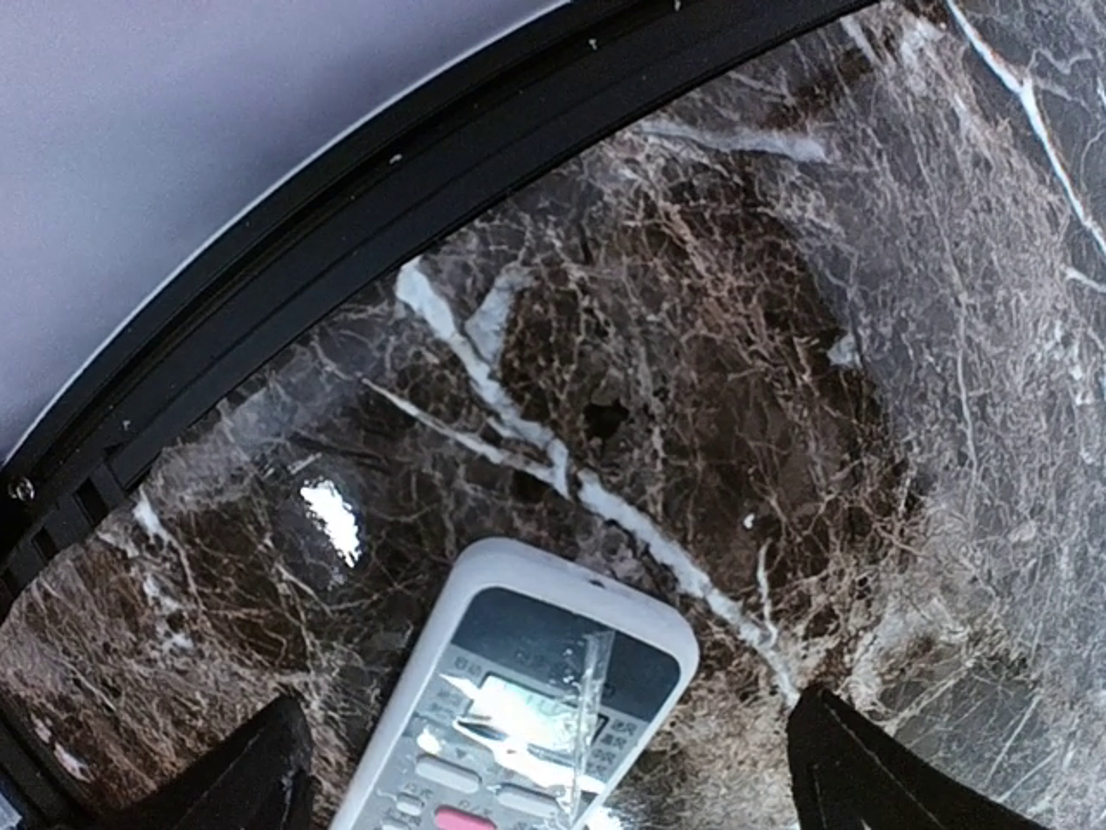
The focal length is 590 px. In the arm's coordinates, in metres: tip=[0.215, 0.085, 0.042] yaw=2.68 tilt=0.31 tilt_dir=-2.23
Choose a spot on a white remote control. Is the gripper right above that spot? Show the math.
White remote control: pixel (546, 670)
Going straight down, the gripper lands at: (546, 686)
Error right in the image ≈ 0.000 m
Error up in the image ≈ 0.004 m
Image right, in the arm's axes = (cos(yaw), sin(yaw)) = (cos(2.68), sin(2.68)) = (-0.895, 0.445)
Image up, in the arm's axes = (-sin(yaw), cos(yaw)) = (-0.445, -0.895)
Move = error right · image right + error up · image up = 0.000 · (-0.895, 0.445) + 0.004 · (-0.445, -0.895) = (-0.002, -0.004) m
Goal = tip + move = (0.215, 0.085) + (-0.002, -0.004) = (0.213, 0.081) m
Distance to move = √((-0.002)² + (-0.004)²) = 0.004 m
Lined up (within 0.02 m)? 0.004 < 0.02, so yes
